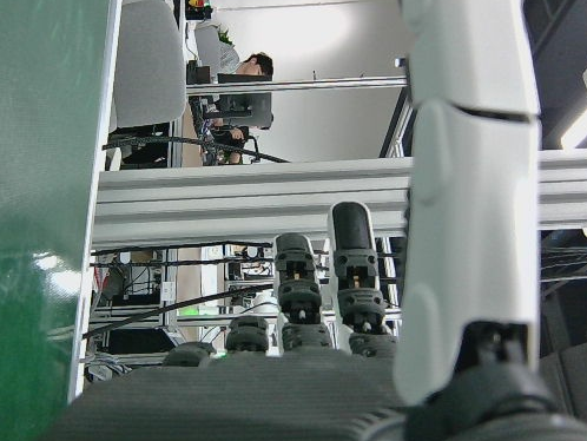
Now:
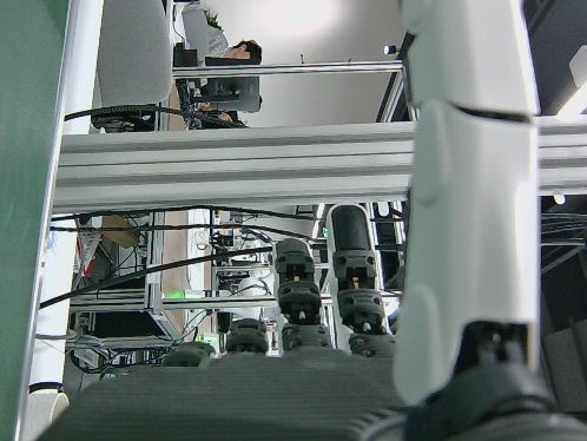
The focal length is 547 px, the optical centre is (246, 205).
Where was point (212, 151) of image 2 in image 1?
[234, 187]
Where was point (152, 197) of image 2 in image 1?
[175, 233]
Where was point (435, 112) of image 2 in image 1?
on the gripper
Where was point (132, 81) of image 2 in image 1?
[146, 101]
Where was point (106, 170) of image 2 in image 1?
[130, 207]
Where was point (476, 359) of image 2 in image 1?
on the gripper
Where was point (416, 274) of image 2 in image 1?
on the gripper
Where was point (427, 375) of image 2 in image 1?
on the gripper
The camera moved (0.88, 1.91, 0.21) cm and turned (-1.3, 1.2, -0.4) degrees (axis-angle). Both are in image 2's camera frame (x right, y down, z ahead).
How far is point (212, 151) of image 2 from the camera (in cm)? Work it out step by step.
In image 1: (234, 187)
Lens distortion: small
Without the rotation = (234, 187) rotated by (1.3, -1.2, 0.4) degrees = (223, 174)
Shift in y = 174 - 151 = 23 px
Pixels from centre = 174 - 205 = -31 px
Depth = (focal length × move down - pixels from centre × move ahead) / shift = (547 × 1.91 - (-31) × 0.21) / 23 = (1044.77 - (-6.51)) / 23 = 1051.28 / 23 = 45.7 cm
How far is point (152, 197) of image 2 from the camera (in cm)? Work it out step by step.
In image 1: (175, 233)
Lens distortion: small
Without the rotation = (175, 233) rotated by (1.3, -1.2, 0.4) degrees = (163, 220)
Shift in y = 220 - 197 = 23 px
Pixels from centre = 220 - 205 = 15 px
Depth = (focal length × move down - pixels from centre × move ahead) / shift = (547 × 1.91 - 15 × 0.21) / 23 = (1044.77 - 3.15) / 23 = 1041.62 / 23 = 45.3 cm
